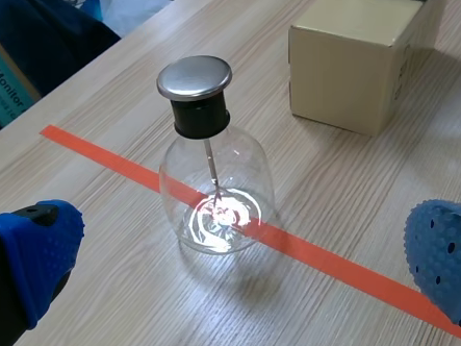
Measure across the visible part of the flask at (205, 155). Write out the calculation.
Actual span ≈ 7.9 cm
Edge pixels: (160, 167), (257, 143)
Span in the image = √((257 − 160)² + (167 − 143)²) = 100 px
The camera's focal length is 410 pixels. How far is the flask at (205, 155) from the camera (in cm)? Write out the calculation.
Distance = focal length × actual span ÷ span in the image = 410 × 7.9 ÷ 100 = 32.4 cm
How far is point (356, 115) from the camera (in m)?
0.41
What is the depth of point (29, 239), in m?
0.09
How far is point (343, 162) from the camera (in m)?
0.40
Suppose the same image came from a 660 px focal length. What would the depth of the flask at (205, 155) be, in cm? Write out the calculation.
Distance = focal length × actual span ÷ span in the image = 660 × 7.9 ÷ 100 = 52.1 cm
